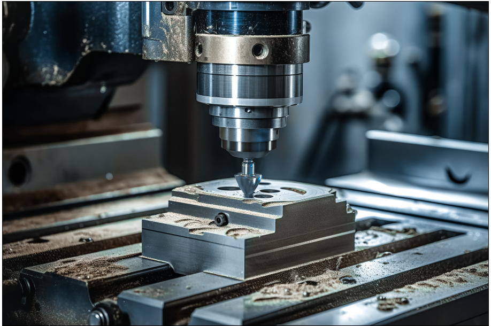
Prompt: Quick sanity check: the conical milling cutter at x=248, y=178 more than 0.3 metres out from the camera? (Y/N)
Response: Y

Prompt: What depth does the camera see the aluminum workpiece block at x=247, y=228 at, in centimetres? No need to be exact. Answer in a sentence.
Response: The aluminum workpiece block at x=247, y=228 sits 78 centimetres from the camera.

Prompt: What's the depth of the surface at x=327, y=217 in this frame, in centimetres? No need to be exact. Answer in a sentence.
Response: The surface at x=327, y=217 appears at a camera distance of 82 centimetres.

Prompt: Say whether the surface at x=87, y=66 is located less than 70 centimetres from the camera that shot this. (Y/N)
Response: N

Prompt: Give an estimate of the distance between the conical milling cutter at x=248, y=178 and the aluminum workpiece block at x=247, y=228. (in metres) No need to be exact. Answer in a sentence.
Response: The direct distance between the conical milling cutter at x=248, y=178 and the aluminum workpiece block at x=247, y=228 works out to 0.05 metres.

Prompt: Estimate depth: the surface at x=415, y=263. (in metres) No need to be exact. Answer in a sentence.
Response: The z-distance from the camera to the surface at x=415, y=263 is 0.82 metres.

